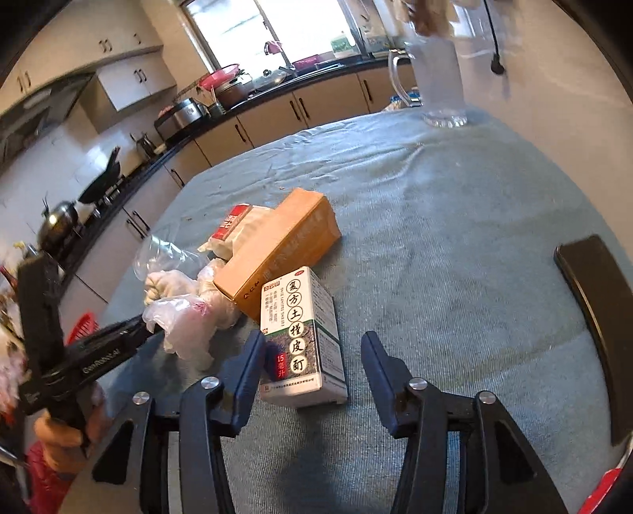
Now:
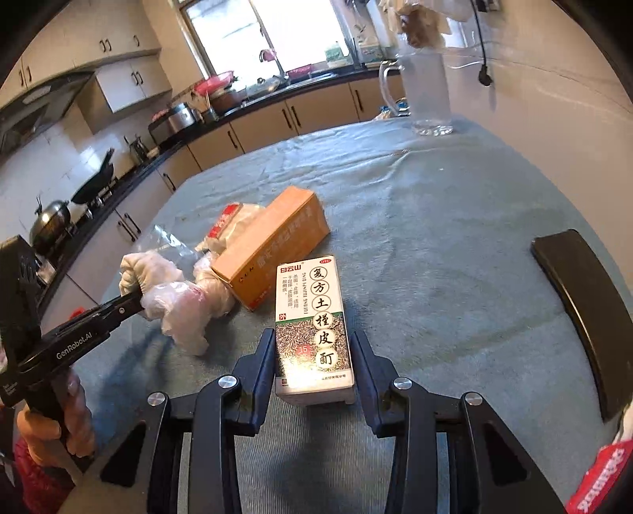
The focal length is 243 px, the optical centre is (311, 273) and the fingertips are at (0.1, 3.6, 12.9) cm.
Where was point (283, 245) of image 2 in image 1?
[291, 254]
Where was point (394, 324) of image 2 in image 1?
[408, 342]
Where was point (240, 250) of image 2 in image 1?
[244, 262]
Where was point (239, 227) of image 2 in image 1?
[247, 228]
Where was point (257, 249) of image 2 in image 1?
[262, 262]
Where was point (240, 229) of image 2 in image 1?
[248, 231]
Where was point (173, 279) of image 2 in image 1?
[177, 291]
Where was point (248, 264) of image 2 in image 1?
[253, 279]
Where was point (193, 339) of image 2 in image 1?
[196, 355]
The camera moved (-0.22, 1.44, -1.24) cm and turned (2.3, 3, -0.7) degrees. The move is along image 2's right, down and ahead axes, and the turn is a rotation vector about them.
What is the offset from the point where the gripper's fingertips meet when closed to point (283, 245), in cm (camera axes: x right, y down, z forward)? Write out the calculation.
In image 1: (291, 254)
Lens distortion: small
With the camera's turn undone = (291, 254) rotated by (-2.3, -3, 0.7) degrees = (278, 263)
Disparity in y = 263 - 245 = 18 px
Pixels from centre = 263 - 273 = -10 px
Depth = (focal length * move down - pixels from centre * move ahead) / disparity = (243 * 1.44 - (-10) * (-1.24)) / 18 = (349.92 - 12.4) / 18 = 337.52 / 18 = 18.8 cm
Right of the camera = (x - centre x) * depth / focal length = (283 - 311) * 18.8 / 243 = -2.2 cm
Down from the camera = (y - centre y) * depth / focal length = (245 - 273) * 18.8 / 243 = -2.2 cm
Offset = (right, down, depth) - fingertips = (-2.2, -2.2, 18.8) - (0.1, 3.6, 12.9) = (-2.3, -5.8, 5.9) cm
Is that point where the fingertips would close? no
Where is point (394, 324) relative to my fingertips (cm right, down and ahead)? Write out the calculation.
In image 1: (408, 342)
Lens distortion: too large to triangulate
Depth by eye ≈ 14.7 cm
Right of the camera ≈ 5.3 cm
Down from the camera ≈ 3.3 cm
Offset = (right, down, depth) - fingertips = (5.3, 3.3, 14.7) - (0.1, 3.6, 12.9) = (5.2, -0.3, 1.8) cm
Is that point where the fingertips would close? no
